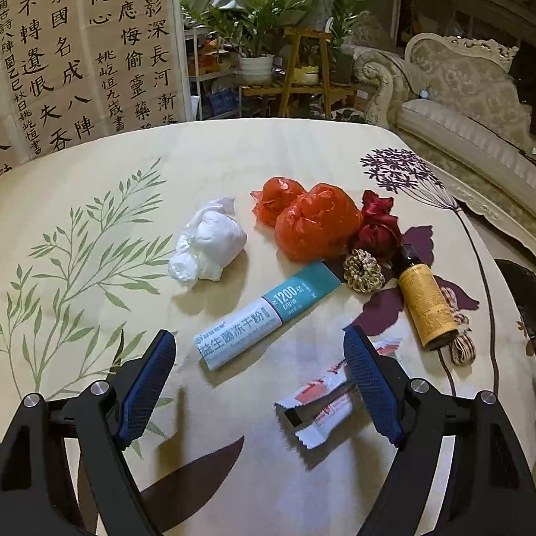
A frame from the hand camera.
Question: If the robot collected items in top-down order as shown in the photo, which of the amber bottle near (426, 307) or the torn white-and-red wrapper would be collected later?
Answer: the torn white-and-red wrapper

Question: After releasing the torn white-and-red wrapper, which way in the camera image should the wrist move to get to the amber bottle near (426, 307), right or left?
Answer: right

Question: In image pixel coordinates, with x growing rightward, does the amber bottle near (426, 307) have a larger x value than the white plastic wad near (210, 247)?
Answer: yes

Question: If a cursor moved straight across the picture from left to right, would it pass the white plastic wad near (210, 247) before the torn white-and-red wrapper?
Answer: yes

